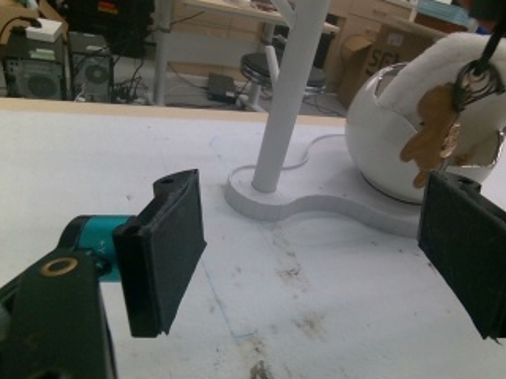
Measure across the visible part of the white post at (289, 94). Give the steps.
Physical size ≈ 1.9 cm
Opposite edges: (275, 91), (301, 97)
Size in the image = √((301 − 275)² + (97 − 91)²) = 27 px
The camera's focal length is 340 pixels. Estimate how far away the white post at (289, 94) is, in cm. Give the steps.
Distance from the camera = focal length × physical size ÷ size in the image = 340 × 1.9 ÷ 27 = 23.9 cm
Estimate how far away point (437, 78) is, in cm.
25.4
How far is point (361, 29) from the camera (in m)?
2.83
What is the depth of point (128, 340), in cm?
16.1
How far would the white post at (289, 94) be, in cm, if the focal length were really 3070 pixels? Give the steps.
Distance from the camera = focal length × physical size ÷ size in the image = 3070 × 1.9 ÷ 27 = 216.0 cm
